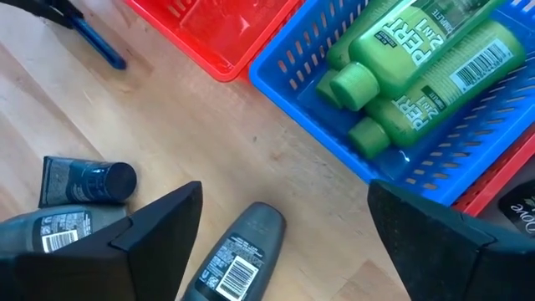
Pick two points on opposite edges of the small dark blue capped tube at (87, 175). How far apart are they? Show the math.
Real size ≈ 3.4 cm
Edges: (87, 160), (87, 203)
Size in the image = 203 − 160 = 43 px
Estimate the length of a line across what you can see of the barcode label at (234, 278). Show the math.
Real size ≈ 1.5 cm
Edges: (226, 273), (247, 286)
Size in the image = √((247 − 226)² + (286 − 273)²) = 25 px
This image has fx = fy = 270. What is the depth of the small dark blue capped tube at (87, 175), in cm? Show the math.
Distance = focal length × real size / size in the image = 270 × 3.4 / 43 = 21.3 cm
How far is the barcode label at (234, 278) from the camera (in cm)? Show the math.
Distance = focal length × real size / size in the image = 270 × 1.5 / 25 = 16.2 cm
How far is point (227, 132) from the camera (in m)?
0.206
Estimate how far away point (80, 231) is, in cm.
19.5
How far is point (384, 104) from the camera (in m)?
0.152
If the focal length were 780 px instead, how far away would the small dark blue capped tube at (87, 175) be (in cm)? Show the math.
Distance = focal length × real size / size in the image = 780 × 3.4 / 43 = 61.7 cm
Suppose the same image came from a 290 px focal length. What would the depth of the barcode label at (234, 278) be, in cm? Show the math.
Distance = focal length × real size / size in the image = 290 × 1.5 / 25 = 17.4 cm
